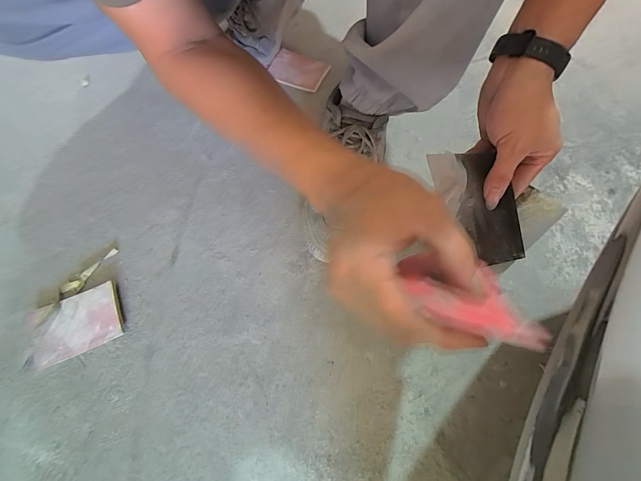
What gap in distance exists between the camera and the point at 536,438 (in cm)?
13.4

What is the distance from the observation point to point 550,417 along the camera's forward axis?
0.451 ft

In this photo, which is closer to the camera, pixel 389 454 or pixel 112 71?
pixel 389 454

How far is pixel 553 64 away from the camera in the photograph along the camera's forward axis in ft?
0.859

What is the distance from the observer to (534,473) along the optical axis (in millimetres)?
126

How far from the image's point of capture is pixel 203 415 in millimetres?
339

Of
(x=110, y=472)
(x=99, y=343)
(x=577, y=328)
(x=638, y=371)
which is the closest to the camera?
(x=638, y=371)

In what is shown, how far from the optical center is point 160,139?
1.619 ft

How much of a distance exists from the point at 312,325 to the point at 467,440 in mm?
219

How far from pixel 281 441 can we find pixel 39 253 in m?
0.403

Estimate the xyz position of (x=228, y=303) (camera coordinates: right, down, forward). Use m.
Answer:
(-0.122, 0.083, 0.391)

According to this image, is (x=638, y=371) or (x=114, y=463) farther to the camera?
(x=114, y=463)

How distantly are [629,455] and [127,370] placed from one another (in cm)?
43.0

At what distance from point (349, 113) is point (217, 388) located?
14.54 inches

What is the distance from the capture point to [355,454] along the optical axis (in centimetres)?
33.0

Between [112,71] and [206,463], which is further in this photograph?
[112,71]

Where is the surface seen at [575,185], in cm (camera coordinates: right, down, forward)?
(39.9, -8.5, 46.3)

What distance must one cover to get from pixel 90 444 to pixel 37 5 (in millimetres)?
430

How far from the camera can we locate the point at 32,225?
16.28 inches

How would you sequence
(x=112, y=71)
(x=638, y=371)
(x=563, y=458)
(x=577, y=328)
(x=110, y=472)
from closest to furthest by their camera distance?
(x=638, y=371)
(x=563, y=458)
(x=577, y=328)
(x=110, y=472)
(x=112, y=71)

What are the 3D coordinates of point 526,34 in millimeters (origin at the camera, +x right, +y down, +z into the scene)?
(179, -179, 256)

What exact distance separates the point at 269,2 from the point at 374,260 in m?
0.515

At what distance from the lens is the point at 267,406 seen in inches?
13.56
